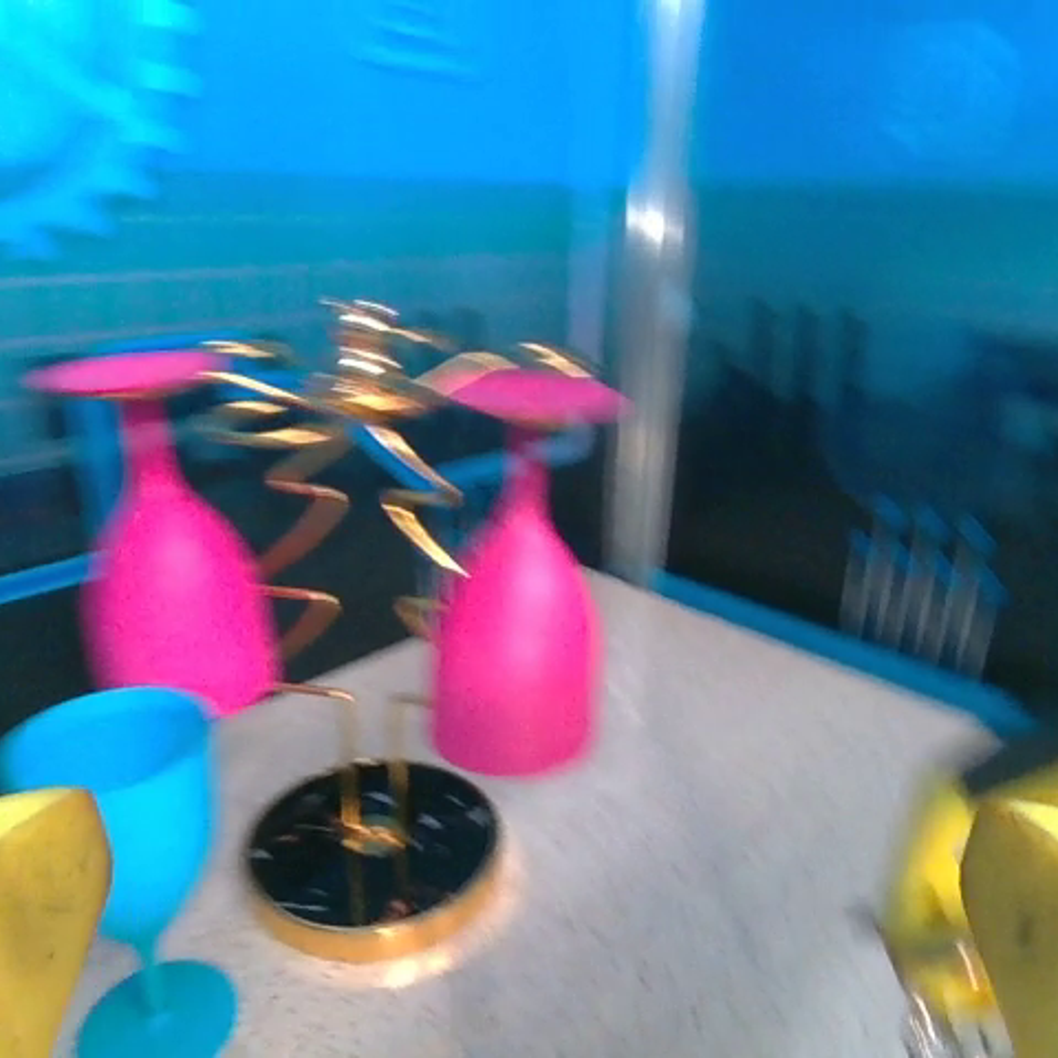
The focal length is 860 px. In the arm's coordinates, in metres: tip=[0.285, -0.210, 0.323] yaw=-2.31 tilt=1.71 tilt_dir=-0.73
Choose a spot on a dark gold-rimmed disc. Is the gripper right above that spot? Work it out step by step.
Dark gold-rimmed disc: at (375, 891)
Where the gripper would land: below the image
Offset right in the image ~ -0.087 m
Offset up in the image ~ 0.305 m
Image right, in the arm's axes = (cos(yaw), sin(yaw)) = (cos(-2.31), sin(-2.31)) = (-0.674, -0.739)
Image up, in the arm's axes = (-sin(yaw), cos(yaw)) = (0.739, -0.674)
Move = offset right * image right + offset up * image up = -0.087 * (-0.674, -0.739) + 0.305 * (0.739, -0.674) = (0.284, -0.141) m
Target = tip + move = (0.285, -0.210) + (0.284, -0.141) = (0.569, -0.351) m
Distance to move = sqrt(0.284**2 + (-0.141)**2) = 0.317 m
Lined up (within 0.02 m)? 0.317 >= 0.02, so no
